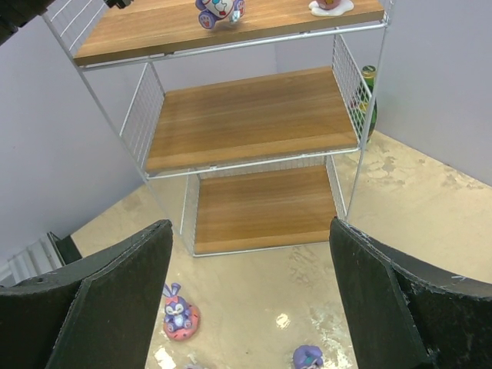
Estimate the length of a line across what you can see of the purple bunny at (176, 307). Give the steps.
Physical size ~ 7.9 cm
Endpoints: (175, 283), (178, 329)
Apparent size = sqrt((178 - 175)**2 + (329 - 283)**2) = 46 px
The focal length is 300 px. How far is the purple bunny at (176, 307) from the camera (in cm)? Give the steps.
Distance = focal length * physical size / apparent size = 300 * 7.9 / 46 = 51.5 cm
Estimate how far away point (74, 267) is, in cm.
8.7
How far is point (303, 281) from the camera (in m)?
0.545
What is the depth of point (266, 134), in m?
0.424
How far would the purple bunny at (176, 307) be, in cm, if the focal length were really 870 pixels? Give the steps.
Distance = focal length * physical size / apparent size = 870 * 7.9 / 46 = 149.4 cm
